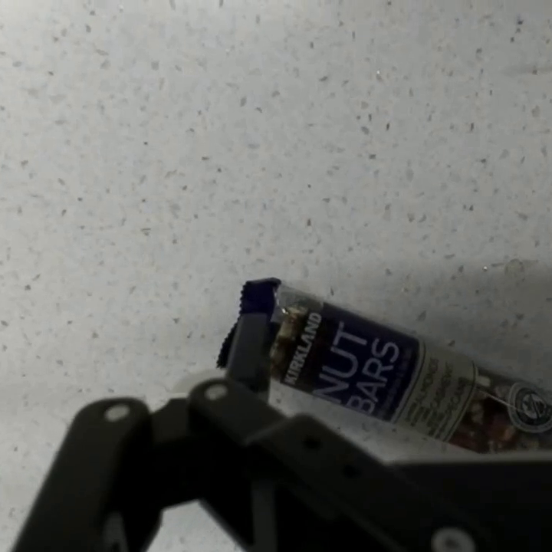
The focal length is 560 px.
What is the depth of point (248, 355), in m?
0.13
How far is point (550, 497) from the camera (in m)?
0.09
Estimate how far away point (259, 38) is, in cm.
20.1
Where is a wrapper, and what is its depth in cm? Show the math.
Pixel: (347, 359)
Opposite edges: (390, 423), (422, 339)
Size in pixels = sqrt((422 - 390)^2 + (423 - 339)^2) = 90 px
Actual size: about 3.4 cm
Distance from the camera = focal length * actual size / size in pixels = 560 * 3.4 / 90 = 21.2 cm
